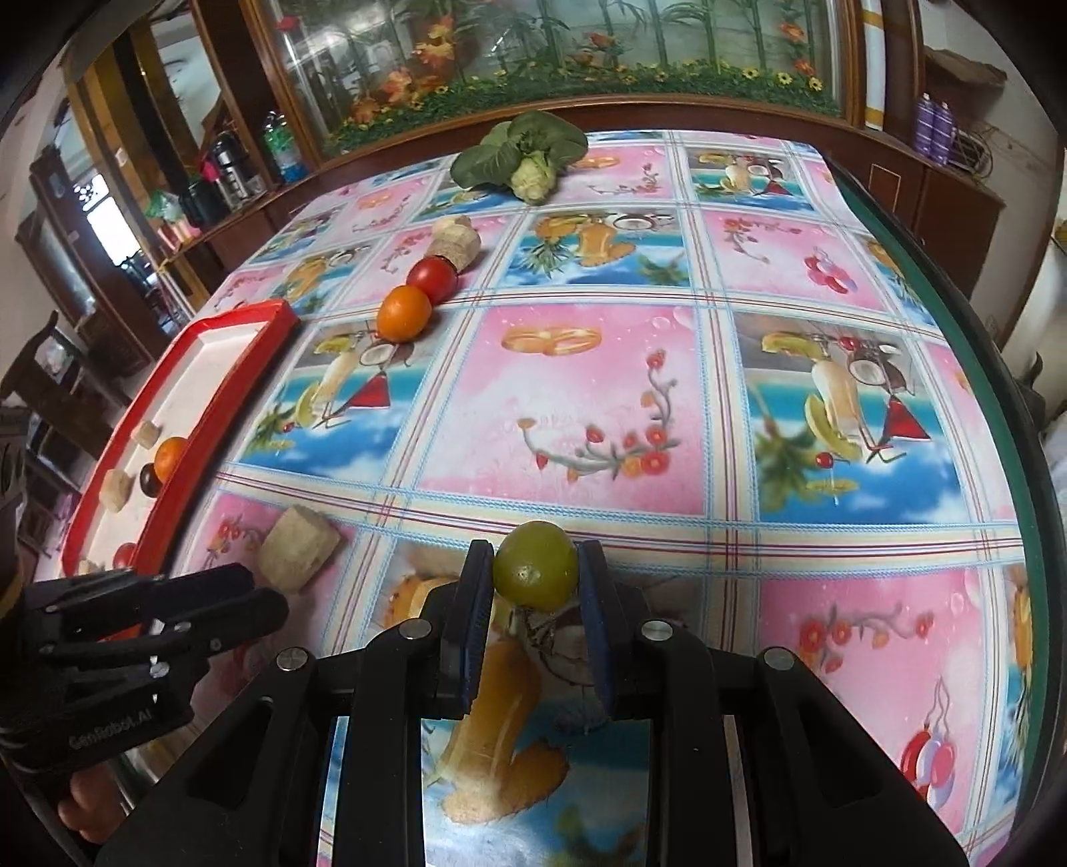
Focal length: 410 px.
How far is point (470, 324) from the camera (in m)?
0.233
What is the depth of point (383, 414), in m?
0.206
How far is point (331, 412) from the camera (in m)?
0.217
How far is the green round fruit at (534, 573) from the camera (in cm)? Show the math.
Physical size ≈ 2.4 cm
Opposite edges: (527, 606), (547, 522)
Apparent size = sqrt((547 - 527)^2 + (606 - 522)^2) = 86 px
Depth = focal length * physical size / apparent size = 410 * 2.4 / 86 = 11.4 cm
